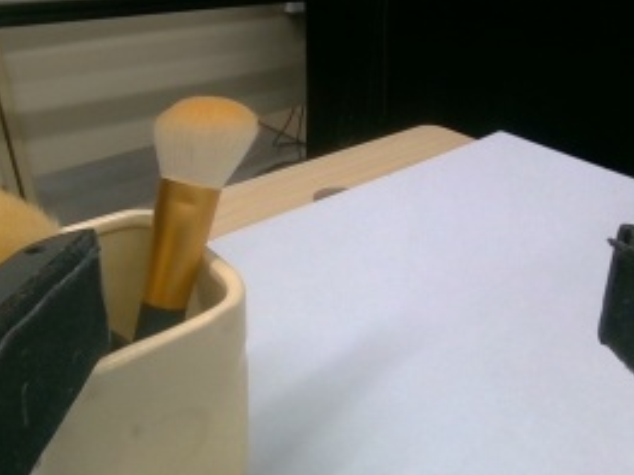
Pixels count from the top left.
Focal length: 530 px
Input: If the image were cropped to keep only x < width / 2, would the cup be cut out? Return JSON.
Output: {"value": "no"}
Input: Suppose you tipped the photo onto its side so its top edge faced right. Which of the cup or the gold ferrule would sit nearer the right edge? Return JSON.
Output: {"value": "the gold ferrule"}
